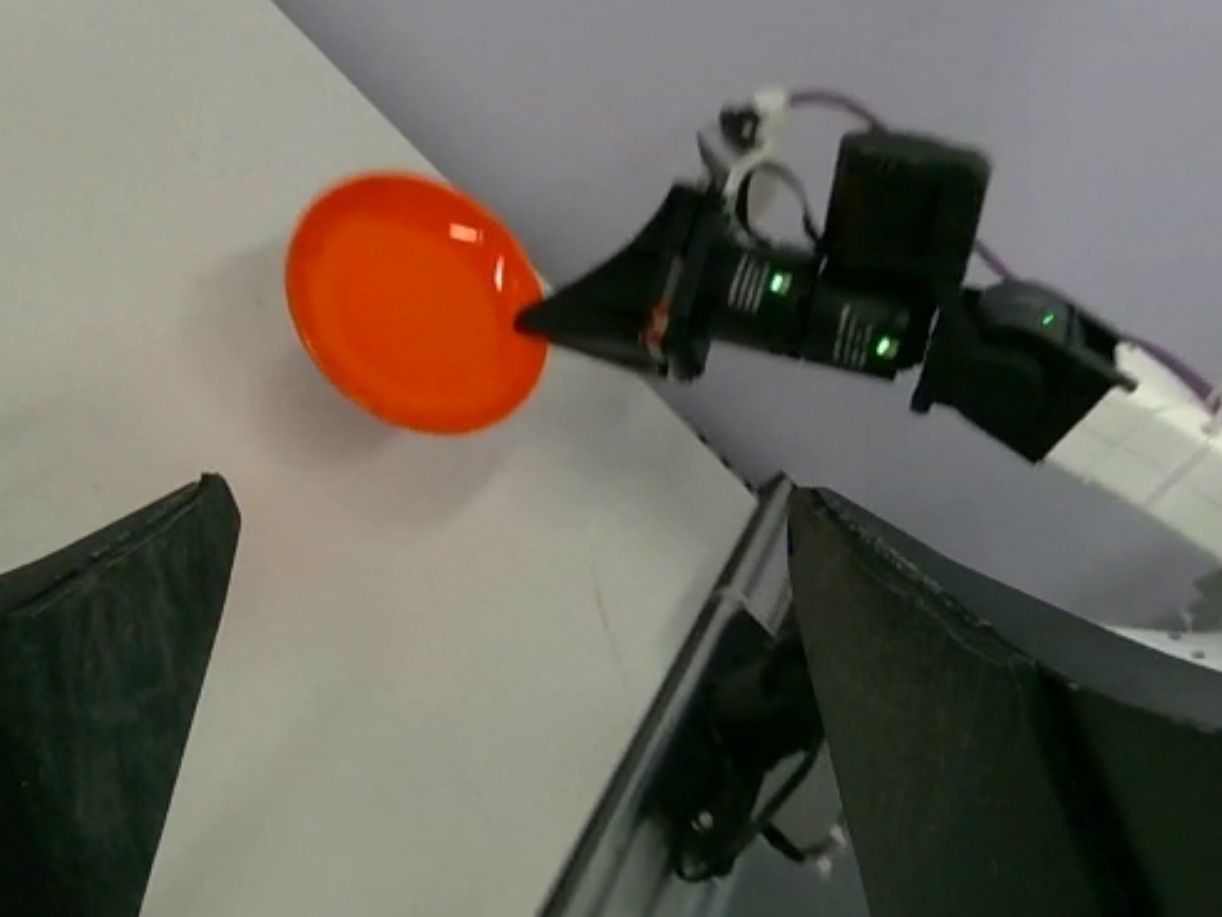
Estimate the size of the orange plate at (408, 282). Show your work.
Actual size ≈ 15.2 cm
Edge pixels: (307, 215), (528, 392)
Apparent size = √((528 - 307)² + (392 - 215)²) = 283 px
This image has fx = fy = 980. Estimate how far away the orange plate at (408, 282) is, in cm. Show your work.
Depth = focal length × actual size / apparent size = 980 × 15.2 / 283 = 52.6 cm
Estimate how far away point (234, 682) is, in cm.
49.1
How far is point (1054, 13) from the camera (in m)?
0.65
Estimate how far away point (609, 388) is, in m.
0.83
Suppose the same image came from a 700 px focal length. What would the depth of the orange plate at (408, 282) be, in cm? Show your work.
Depth = focal length × actual size / apparent size = 700 × 15.2 / 283 = 37.6 cm
